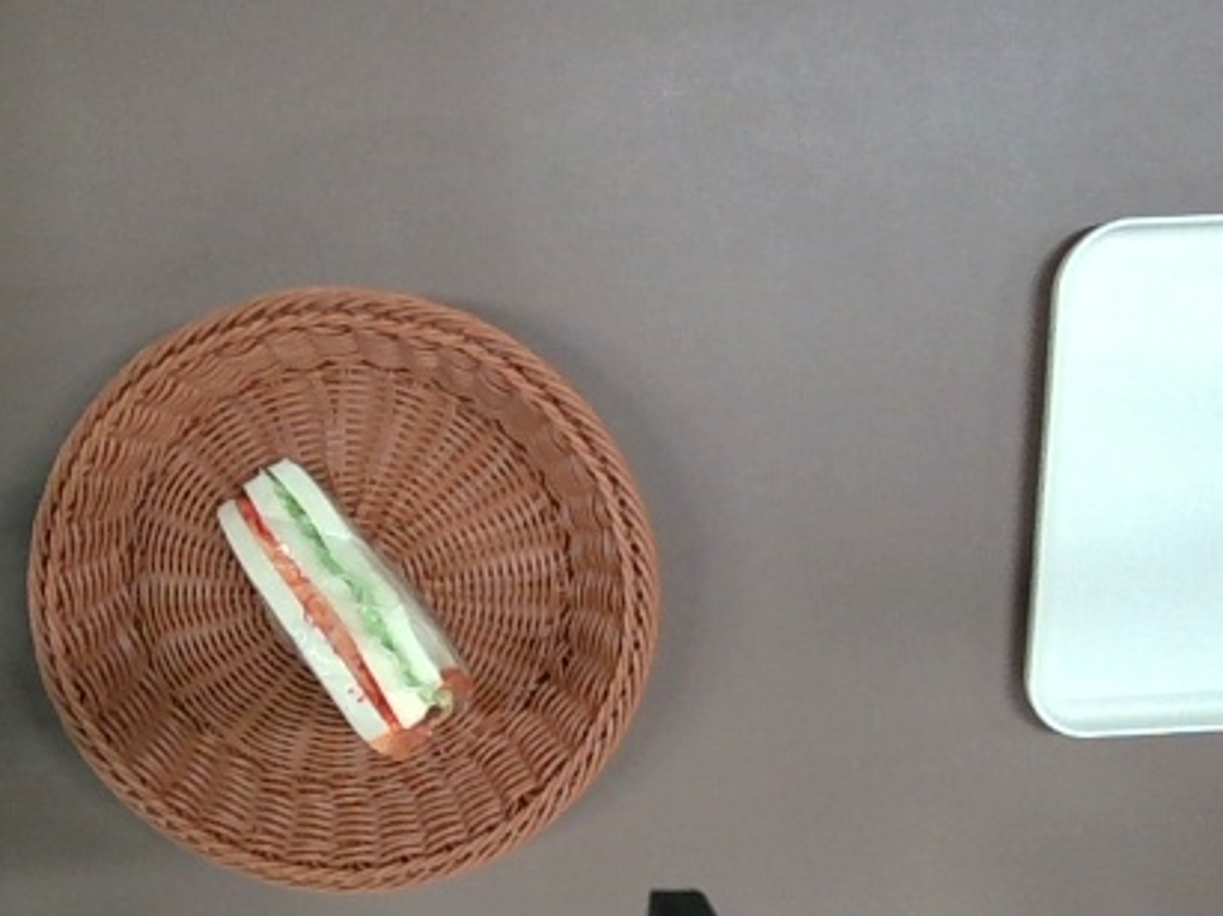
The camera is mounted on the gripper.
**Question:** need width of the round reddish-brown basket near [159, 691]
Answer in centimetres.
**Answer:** Approx. 28.9 cm.

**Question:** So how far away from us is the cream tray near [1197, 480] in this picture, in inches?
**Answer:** Approx. 22.9 in.

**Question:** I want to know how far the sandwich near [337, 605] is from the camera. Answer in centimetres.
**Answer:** Approx. 50.2 cm.

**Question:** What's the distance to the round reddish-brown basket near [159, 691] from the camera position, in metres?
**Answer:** Approx. 0.584 m.

